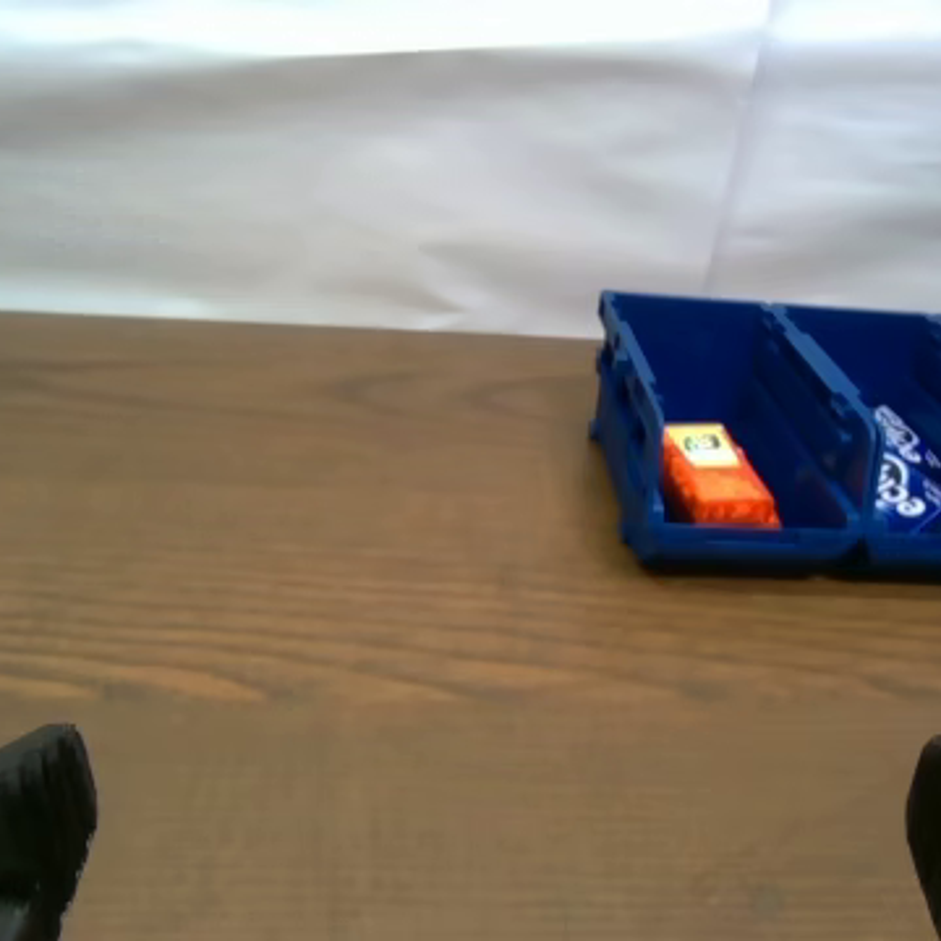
The orange box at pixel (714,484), left of the hand or right of it? Answer in a sentence. -> Aligning the TCP with the orange box requires a shift to the right.
After a 15 centimetres push forward along its pointing axis, is the end effector still shy of the orange box? -> yes
